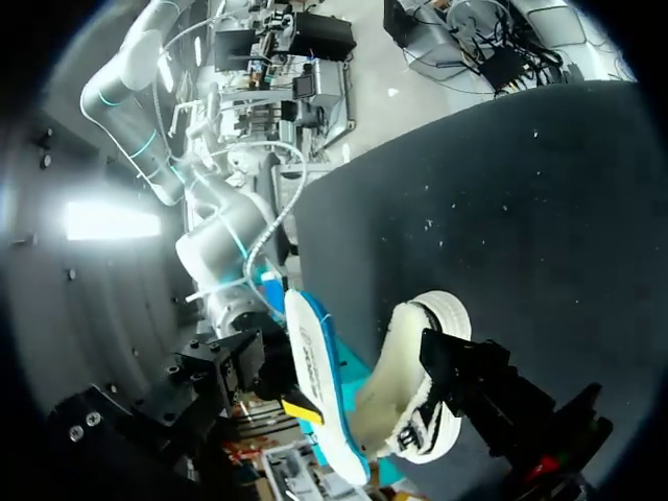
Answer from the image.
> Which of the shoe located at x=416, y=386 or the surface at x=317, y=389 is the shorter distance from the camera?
The surface at x=317, y=389.
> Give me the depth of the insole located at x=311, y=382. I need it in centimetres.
Roughly 15.0 centimetres.
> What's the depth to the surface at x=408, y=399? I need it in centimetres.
Roughly 17.6 centimetres.
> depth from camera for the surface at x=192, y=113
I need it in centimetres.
Roughly 304.9 centimetres.
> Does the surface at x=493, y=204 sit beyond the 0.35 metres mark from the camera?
No.
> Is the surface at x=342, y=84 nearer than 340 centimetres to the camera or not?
Yes.
